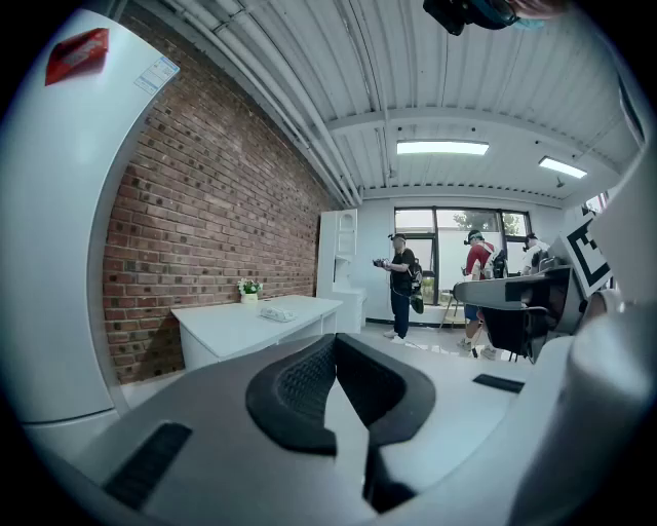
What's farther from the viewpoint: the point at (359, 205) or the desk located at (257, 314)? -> point at (359, 205)
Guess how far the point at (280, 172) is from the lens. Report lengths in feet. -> 4.7
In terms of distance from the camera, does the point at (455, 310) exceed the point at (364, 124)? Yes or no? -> yes
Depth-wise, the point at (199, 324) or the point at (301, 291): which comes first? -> point at (199, 324)
